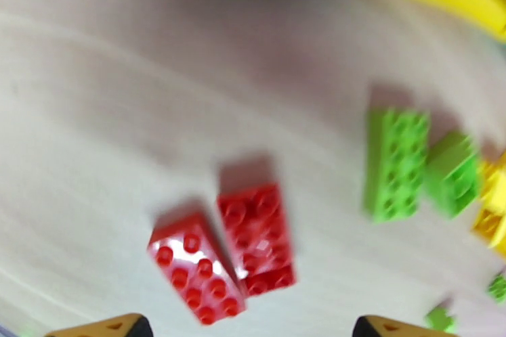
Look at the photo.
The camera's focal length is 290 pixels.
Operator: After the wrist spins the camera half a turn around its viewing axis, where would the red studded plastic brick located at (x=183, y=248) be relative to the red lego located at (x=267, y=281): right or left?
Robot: right
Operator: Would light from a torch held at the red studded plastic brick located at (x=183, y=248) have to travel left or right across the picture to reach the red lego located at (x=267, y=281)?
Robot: right
